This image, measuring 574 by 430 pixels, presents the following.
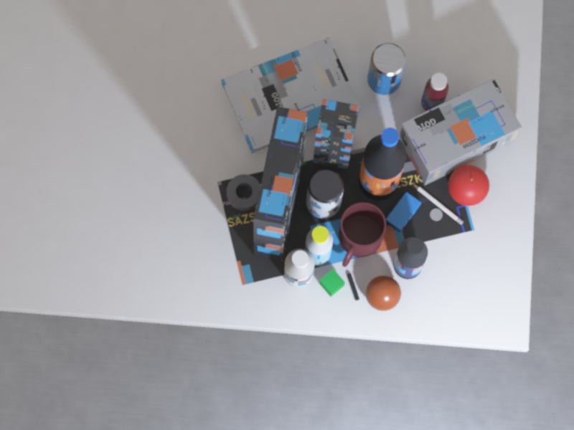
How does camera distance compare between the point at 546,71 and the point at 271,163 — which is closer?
the point at 271,163

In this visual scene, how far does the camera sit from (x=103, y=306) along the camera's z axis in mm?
3139

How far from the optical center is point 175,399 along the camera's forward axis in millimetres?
3819

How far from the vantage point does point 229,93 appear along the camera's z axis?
3.225 meters

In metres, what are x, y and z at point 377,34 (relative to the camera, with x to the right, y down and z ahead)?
(0.177, -0.354, 3.279)

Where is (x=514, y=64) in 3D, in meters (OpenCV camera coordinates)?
(0.444, -0.293, 3.268)

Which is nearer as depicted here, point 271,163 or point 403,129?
point 271,163

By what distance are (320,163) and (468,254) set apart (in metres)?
0.329

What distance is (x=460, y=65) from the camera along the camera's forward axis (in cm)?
326.6

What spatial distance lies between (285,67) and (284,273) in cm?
40.7

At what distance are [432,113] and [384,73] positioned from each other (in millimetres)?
118

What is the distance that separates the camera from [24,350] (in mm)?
3841

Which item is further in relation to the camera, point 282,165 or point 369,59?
point 369,59

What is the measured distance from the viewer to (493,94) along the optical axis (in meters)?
3.156

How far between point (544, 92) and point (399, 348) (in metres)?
0.718

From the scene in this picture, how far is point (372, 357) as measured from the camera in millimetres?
3849

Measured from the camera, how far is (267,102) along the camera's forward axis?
10.570 feet

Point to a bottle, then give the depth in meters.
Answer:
(299, 268), 3.043 meters
